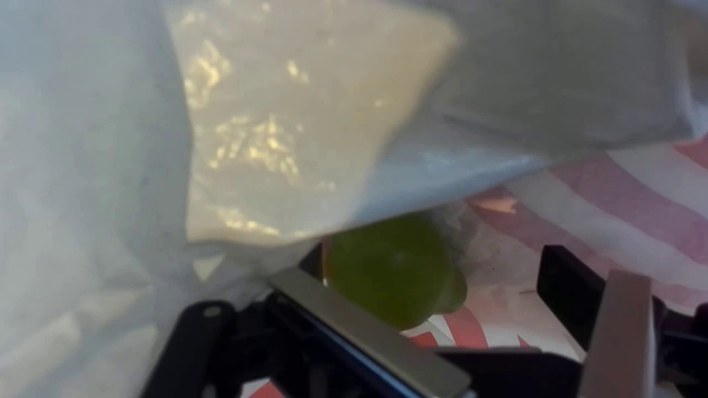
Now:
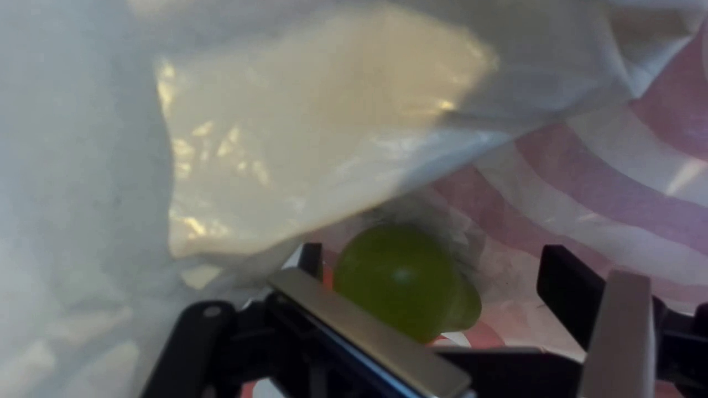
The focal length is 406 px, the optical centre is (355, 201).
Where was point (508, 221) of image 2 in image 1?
[503, 209]
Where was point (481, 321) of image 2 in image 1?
[464, 306]
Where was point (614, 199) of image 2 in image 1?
[610, 193]
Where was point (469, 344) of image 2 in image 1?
[448, 328]
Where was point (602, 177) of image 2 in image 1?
[601, 171]
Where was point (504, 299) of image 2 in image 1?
[488, 285]
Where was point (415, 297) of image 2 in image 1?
[409, 280]
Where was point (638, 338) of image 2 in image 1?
on the gripper
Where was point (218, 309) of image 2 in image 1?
on the gripper
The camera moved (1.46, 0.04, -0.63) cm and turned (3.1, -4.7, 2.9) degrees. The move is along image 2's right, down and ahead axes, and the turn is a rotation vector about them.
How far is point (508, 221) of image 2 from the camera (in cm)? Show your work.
Same point in image 1: (503, 209)
Lens distortion: small
With the camera's turn undone = (503, 209) rotated by (-3.1, 4.7, -2.9) degrees = (543, 223)
Disparity in x = 543 - 508 = 35 px
Pixels from centre = 543 - 355 = 188 px
Depth = (focal length * move right - pixels from centre * move ahead) / disparity = (406 * 1.46 - 188 * (-0.63)) / 35 = (592.76 - (-118.44)) / 35 = 711.2 / 35 = 20.3 cm
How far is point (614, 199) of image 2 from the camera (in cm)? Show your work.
Same point in image 1: (610, 193)
Lens distortion: small
With the camera's turn undone = (610, 193) rotated by (-3.1, 4.7, -2.9) degrees = (659, 201)
Disparity in x = 659 - 614 = 45 px
Pixels from centre = 659 - 355 = 304 px
Depth = (focal length * move right - pixels from centre * move ahead) / disparity = (406 * 1.46 - 304 * (-0.63)) / 45 = (592.76 - (-191.52)) / 45 = 784.28 / 45 = 17.4 cm
